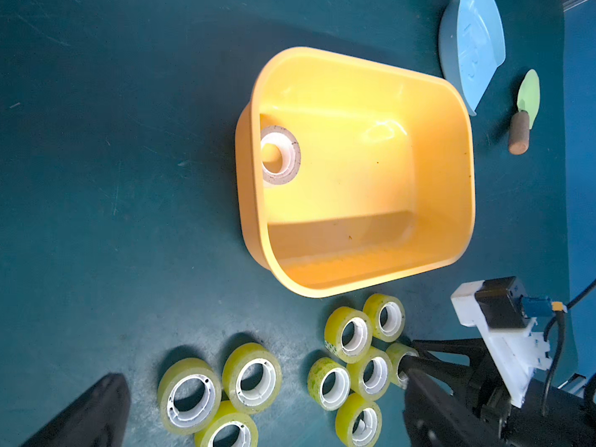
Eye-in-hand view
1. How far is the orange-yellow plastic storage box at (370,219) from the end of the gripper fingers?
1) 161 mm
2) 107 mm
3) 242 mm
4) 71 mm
3
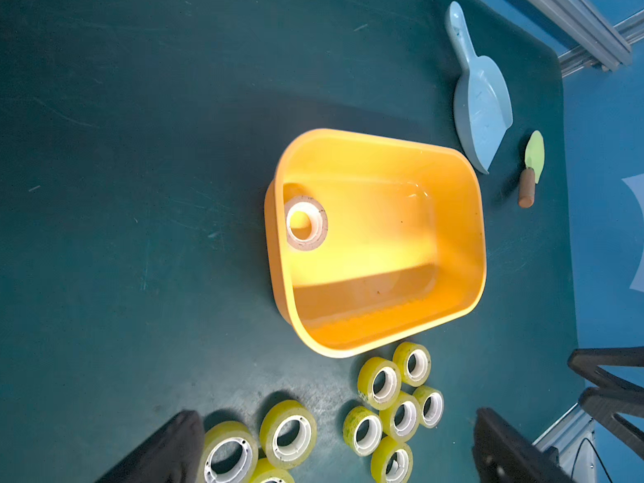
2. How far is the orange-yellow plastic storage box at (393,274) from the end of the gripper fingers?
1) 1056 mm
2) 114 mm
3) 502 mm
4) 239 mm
4
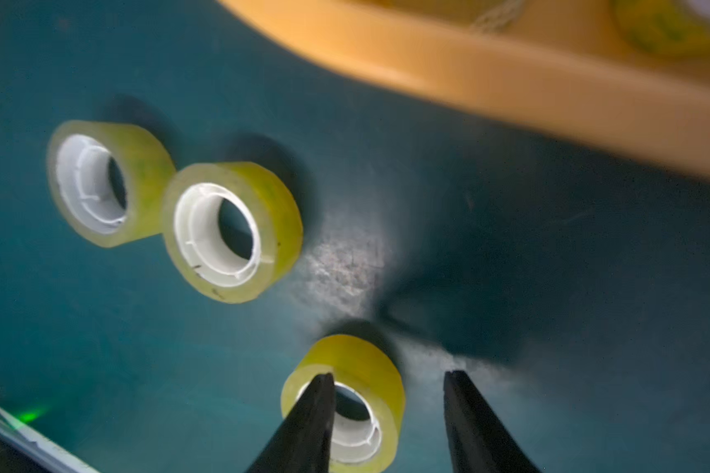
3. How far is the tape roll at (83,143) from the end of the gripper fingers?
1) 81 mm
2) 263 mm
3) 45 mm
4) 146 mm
4
